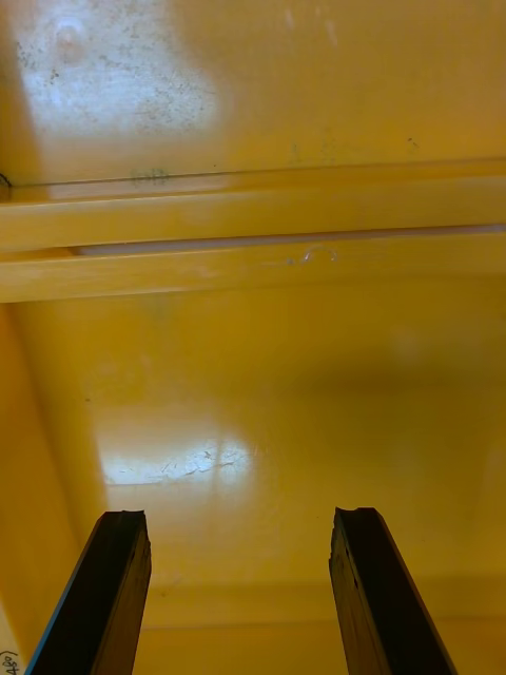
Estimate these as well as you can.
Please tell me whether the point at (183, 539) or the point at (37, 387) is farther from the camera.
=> point at (183, 539)
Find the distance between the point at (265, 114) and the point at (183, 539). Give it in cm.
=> 25.4
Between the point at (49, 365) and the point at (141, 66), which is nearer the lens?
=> point at (141, 66)
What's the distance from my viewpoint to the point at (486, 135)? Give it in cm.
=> 18.3
